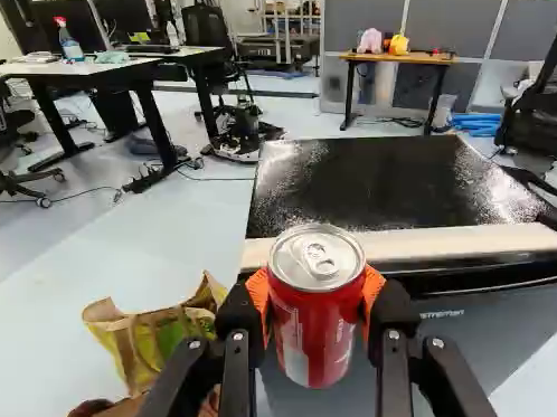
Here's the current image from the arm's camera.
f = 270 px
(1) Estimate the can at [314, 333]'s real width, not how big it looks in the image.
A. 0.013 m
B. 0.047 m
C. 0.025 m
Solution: B
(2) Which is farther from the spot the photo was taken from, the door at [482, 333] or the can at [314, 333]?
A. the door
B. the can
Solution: A
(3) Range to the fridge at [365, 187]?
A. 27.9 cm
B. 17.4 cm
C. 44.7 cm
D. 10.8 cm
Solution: C
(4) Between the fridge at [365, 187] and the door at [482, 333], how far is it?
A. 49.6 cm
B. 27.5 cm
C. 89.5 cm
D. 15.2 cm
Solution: B
